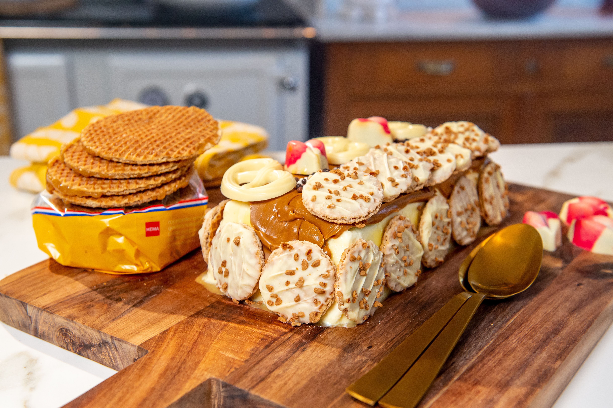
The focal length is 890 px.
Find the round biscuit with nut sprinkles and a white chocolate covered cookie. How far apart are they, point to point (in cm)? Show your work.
Round biscuit with nut sprinkles: pixel (360, 280), depth ≈ 56.4 cm
White chocolate covered cookie: pixel (298, 282), depth ≈ 55.8 cm
Offset across the image ≈ 3.9 cm
Depth offset = 56.4 − 55.8 = 0.6 cm
Distance = √(offset across the image² + depth offset²) = √(3.9² + 0.6²) = 3.9 cm
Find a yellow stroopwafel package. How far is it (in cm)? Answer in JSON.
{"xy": [121, 231], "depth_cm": 61.5}
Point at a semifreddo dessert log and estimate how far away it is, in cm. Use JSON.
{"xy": [354, 217], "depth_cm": 55.3}
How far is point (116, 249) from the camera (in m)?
0.620
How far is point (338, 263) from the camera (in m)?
0.558
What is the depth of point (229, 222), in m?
0.590
